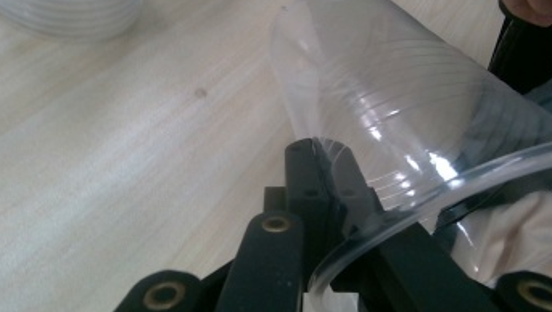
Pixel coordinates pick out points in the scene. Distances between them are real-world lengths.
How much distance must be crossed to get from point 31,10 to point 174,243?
115mm

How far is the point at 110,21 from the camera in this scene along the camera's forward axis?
6.43 inches

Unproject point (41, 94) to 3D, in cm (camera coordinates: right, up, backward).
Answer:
(-10.0, 2.6, -14.9)

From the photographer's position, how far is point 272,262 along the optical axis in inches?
2.44

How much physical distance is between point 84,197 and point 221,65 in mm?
96

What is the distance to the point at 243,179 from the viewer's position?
0.17 metres

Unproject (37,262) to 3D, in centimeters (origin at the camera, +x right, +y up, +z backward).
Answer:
(-8.5, -3.8, -12.7)

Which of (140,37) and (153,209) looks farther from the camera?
(140,37)

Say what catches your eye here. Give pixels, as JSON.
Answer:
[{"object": "cup", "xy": [391, 114]}]

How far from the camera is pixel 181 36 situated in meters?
0.19

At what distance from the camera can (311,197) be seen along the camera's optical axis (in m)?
0.08

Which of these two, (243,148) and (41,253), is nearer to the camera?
(41,253)

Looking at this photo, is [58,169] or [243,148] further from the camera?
[243,148]

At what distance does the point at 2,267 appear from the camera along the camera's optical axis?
0.12 meters

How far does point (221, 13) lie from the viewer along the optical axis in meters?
0.21

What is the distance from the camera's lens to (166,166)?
0.520 feet
